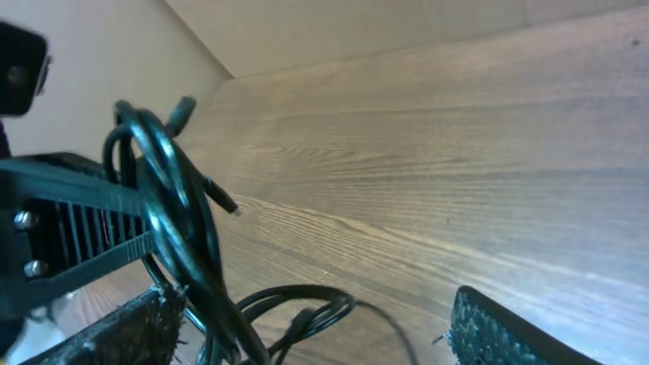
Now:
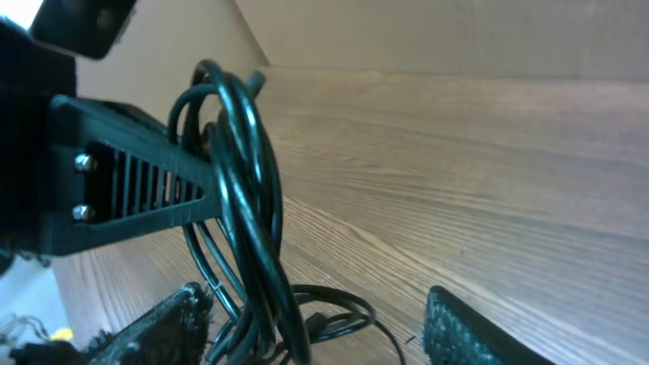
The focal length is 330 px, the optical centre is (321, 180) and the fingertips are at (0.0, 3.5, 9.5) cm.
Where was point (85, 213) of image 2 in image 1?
[37, 268]
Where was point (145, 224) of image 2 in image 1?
[102, 265]
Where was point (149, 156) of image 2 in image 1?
[90, 201]
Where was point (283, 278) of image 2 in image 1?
[222, 296]
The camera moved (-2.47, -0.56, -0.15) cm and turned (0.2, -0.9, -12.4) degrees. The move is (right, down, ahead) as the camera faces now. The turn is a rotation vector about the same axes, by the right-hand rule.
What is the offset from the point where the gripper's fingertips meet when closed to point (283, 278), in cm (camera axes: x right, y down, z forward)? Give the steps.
Same point in image 1: (222, 296)
Lens distortion: small
Corrected for the turn = (222, 296) rotated by (-0.2, 0.9, 12.4) degrees = (205, 273)
Shift in x = 205 - 283 = -78 px
Pixels from centre = 205 - 321 = -116 px
Depth = (focal length · move right - pixels from centre · move ahead) / shift = (330 · (-2.47) - (-116) · (-0.15)) / (-78) = (-815.1 - 17.4) / (-78) = -832.5 / (-78) = 10.7 cm
Right of the camera = (x - centre x) · depth / focal length = (283 - 321) · 10.7 / 330 = -1.2 cm
Down from the camera = (y - centre y) · depth / focal length = (278 - 180) · 10.7 / 330 = 3.2 cm
From the fingertips = (right, down, depth) - fingertips = (-1.2, 3.2, 10.7) - (0.0, 3.5, 9.5) = (-1.2, -0.3, 1.2) cm
Would closing now pinch that exact spot? maybe
